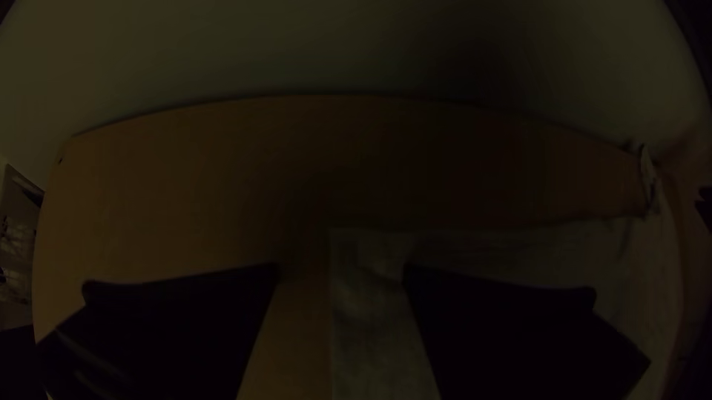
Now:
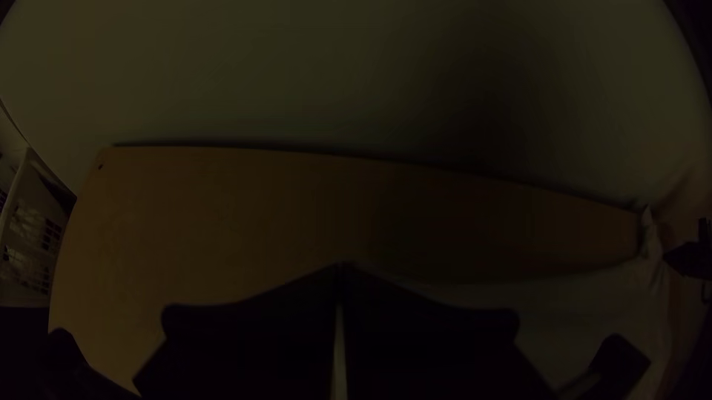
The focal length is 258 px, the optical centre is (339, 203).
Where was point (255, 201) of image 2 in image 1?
[192, 159]
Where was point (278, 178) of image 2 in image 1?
[216, 130]
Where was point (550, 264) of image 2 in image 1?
[555, 205]
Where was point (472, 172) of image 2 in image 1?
[450, 101]
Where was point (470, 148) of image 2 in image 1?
[443, 72]
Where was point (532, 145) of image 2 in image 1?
[518, 67]
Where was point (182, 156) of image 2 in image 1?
[127, 129]
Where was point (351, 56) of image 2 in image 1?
out of view
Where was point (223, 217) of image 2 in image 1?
[161, 182]
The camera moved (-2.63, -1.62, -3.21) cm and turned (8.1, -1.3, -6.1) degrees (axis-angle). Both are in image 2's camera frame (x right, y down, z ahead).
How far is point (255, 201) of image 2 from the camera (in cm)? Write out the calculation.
Same point in image 1: (192, 159)
Lens distortion: too large to triangulate
Depth by eye: about 18.0 cm
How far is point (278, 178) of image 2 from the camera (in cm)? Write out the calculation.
Same point in image 1: (216, 130)
Lens distortion: too large to triangulate
Depth by eye: about 19.0 cm
